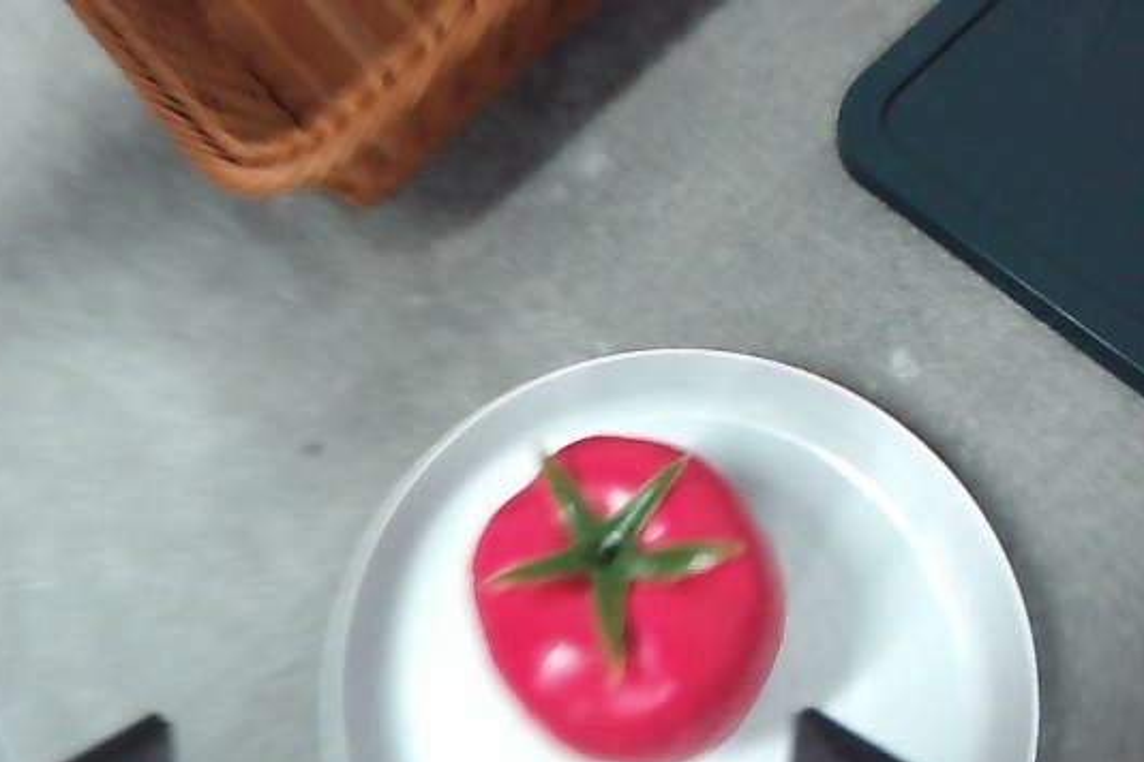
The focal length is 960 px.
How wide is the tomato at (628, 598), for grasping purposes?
7.6 cm.
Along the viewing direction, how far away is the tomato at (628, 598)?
22.4 cm.
